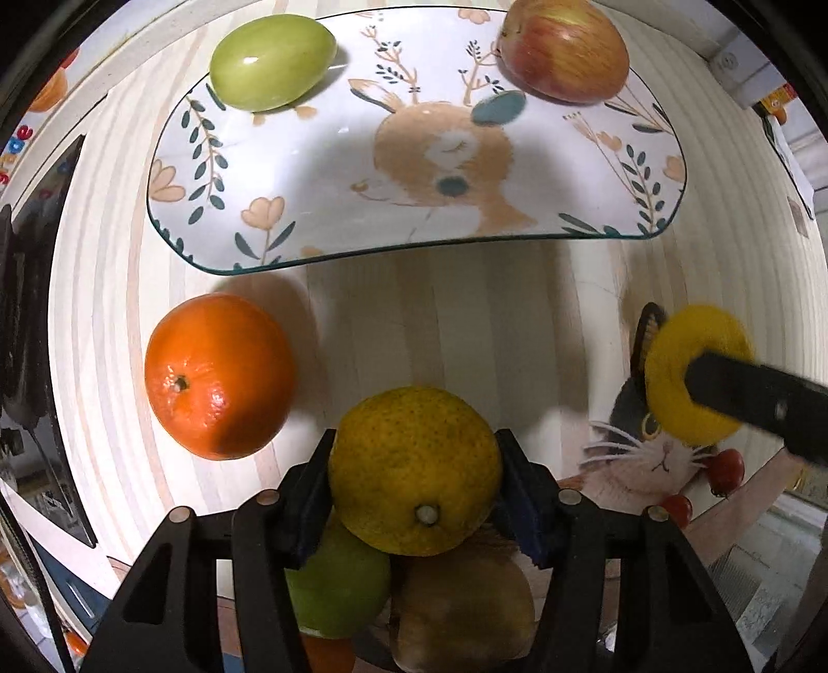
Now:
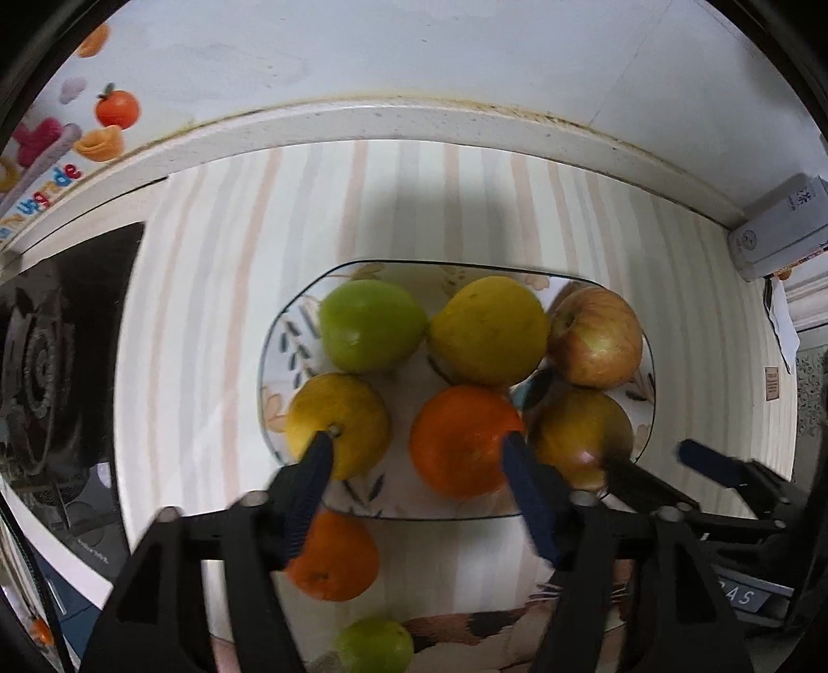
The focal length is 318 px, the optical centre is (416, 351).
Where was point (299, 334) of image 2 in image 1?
[204, 110]
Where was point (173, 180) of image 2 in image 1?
[111, 93]
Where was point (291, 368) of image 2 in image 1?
[192, 141]
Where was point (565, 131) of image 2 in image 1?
out of view
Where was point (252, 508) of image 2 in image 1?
on the gripper
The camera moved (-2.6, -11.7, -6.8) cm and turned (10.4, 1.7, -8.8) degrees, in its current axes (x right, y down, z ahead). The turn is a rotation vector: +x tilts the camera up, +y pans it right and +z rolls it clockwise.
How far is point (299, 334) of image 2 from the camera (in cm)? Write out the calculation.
In image 1: (204, 110)
Lens distortion: too large to triangulate
Estimated depth ~ 19.3 cm
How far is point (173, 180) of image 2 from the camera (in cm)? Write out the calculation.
In image 1: (111, 93)
Lens distortion: too large to triangulate
Estimated depth ~ 22.6 cm
